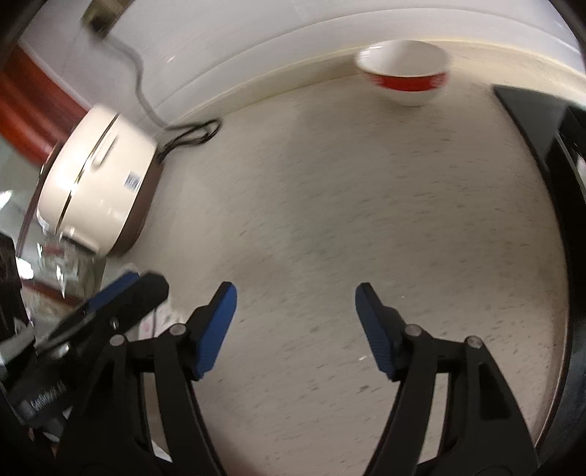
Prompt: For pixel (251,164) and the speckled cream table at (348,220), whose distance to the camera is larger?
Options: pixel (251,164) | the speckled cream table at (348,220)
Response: pixel (251,164)

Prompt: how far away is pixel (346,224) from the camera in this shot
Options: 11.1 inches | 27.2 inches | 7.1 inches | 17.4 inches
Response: 7.1 inches

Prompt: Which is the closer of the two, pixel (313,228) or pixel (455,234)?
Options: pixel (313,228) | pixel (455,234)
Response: pixel (455,234)

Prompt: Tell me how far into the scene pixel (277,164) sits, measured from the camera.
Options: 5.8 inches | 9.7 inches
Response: 9.7 inches

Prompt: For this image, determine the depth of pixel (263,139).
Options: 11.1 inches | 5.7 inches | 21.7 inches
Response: 11.1 inches

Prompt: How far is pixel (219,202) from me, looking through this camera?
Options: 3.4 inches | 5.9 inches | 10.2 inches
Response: 10.2 inches

